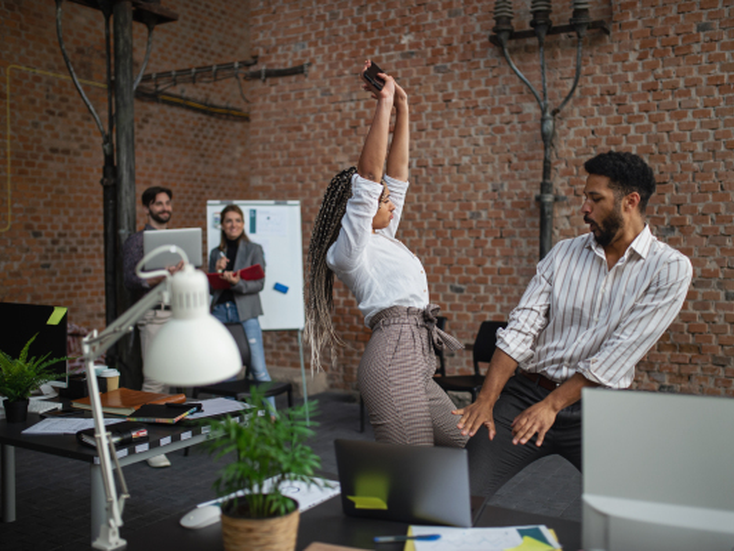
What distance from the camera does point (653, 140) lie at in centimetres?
473

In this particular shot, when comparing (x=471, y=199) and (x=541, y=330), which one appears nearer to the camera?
(x=541, y=330)

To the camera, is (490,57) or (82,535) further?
(490,57)

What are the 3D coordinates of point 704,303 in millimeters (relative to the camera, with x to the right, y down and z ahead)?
(2307, 189, 4615)

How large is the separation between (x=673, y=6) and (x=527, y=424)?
12.2 ft

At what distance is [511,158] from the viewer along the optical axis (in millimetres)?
5254

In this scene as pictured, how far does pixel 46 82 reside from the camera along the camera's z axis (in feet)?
24.5

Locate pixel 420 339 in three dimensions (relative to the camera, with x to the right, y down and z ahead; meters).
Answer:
(0.18, 0.22, 2.33)

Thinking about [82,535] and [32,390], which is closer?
[32,390]

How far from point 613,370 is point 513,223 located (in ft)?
10.2

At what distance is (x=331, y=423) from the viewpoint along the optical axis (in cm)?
545

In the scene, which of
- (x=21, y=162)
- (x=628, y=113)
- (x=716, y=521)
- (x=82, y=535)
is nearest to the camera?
(x=716, y=521)

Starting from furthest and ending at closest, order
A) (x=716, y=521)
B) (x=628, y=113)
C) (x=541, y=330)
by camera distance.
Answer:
(x=628, y=113), (x=541, y=330), (x=716, y=521)

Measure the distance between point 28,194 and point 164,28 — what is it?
293cm

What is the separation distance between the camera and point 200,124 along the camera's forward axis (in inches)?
371

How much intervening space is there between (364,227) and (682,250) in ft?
10.9

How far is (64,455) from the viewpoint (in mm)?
2361

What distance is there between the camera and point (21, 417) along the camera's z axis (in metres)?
2.74

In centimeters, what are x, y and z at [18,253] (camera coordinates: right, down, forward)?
(-366, -23, 723)

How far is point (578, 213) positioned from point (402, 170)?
276 centimetres

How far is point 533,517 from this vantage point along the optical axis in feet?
5.65

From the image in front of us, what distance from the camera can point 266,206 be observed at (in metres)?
5.77

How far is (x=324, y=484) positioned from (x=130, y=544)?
1.75 ft
